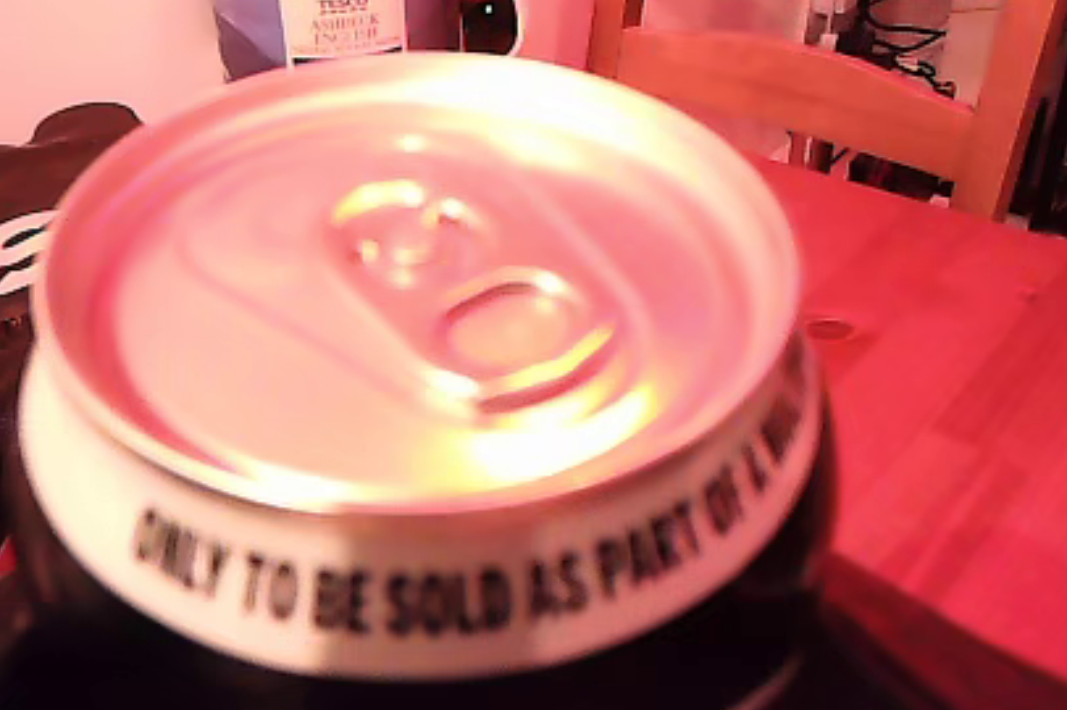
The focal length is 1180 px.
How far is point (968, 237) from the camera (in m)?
0.696
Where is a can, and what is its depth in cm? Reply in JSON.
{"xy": [424, 490], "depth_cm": 6.9}
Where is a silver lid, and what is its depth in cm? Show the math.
Position in the image: (377, 285)
Opposite edges: (40, 284), (797, 284)
Size in the image = 797 - 40 = 757 px
Real size ≈ 5.2 cm
Depth = focal length * real size / size in the image = 1180 * 5.2 / 757 = 8.1 cm
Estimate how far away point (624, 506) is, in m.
0.070
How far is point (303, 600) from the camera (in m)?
0.069
